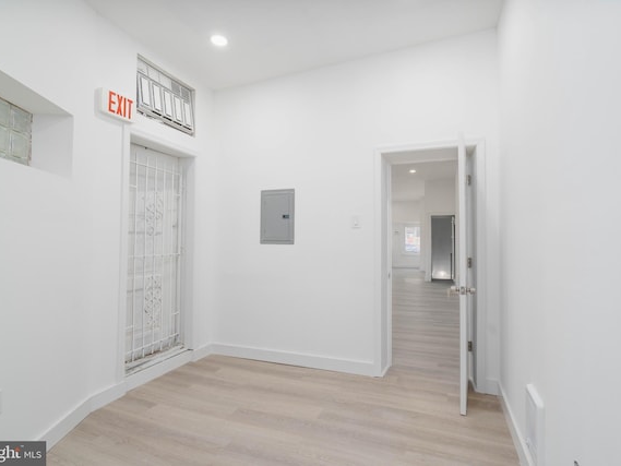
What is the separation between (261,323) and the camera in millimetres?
3431

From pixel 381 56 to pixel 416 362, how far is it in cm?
315

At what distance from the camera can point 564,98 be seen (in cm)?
116

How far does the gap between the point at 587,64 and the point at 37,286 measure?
9.41ft

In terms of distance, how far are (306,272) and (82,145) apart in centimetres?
214

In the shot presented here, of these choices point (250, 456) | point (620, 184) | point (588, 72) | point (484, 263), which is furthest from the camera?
point (484, 263)

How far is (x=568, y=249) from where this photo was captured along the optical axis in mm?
1153

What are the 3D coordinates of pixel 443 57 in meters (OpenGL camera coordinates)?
(1.21, 1.58, -2.74)

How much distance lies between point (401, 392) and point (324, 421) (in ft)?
2.59

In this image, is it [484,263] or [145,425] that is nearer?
[145,425]

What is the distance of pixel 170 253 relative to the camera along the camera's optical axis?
3376 millimetres

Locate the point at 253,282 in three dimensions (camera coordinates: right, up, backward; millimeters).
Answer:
(-633, -554, -3492)

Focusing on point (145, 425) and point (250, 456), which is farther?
point (145, 425)

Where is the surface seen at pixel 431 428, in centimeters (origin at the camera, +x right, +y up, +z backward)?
(83, -134, -208)

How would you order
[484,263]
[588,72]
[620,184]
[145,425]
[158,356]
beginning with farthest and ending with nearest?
[158,356] → [484,263] → [145,425] → [588,72] → [620,184]

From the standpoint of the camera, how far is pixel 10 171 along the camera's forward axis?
1725mm

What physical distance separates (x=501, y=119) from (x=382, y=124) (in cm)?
100

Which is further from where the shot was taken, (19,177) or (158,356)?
(158,356)

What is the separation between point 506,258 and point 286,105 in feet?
8.53

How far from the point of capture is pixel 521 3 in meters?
1.76

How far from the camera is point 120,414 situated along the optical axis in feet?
7.65

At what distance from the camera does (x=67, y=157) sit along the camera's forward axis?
86.8 inches

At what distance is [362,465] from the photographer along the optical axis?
1.74 m
